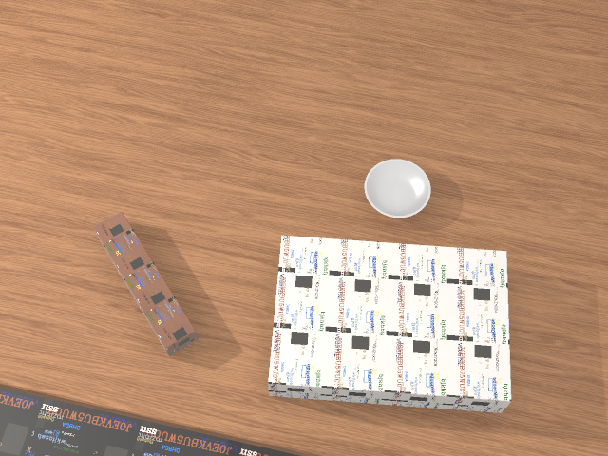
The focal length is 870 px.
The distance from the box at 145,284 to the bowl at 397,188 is 15.1 in.
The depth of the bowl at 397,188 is 49.3 in.
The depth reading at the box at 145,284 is 45.3 in.
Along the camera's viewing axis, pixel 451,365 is 42.5 in out.
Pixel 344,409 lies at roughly 44.0 in from the camera.
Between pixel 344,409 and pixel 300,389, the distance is 2.9 in.
